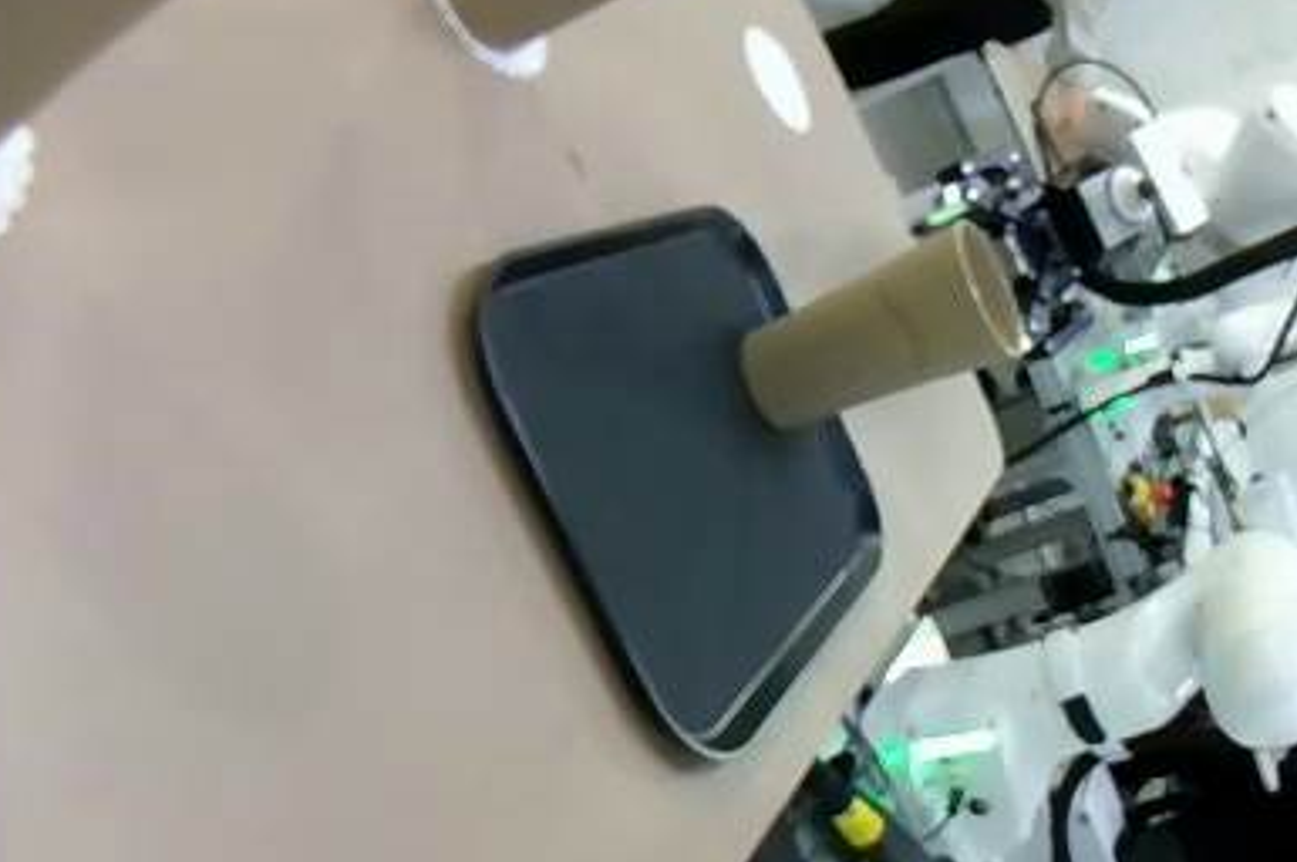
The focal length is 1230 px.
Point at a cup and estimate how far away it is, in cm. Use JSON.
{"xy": [931, 311], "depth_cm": 68.5}
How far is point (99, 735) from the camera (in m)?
0.311
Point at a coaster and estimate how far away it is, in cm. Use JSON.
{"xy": [527, 58], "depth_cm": 64.8}
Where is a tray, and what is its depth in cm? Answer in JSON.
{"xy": [722, 537], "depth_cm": 66.9}
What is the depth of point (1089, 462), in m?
2.645
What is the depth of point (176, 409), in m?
0.373
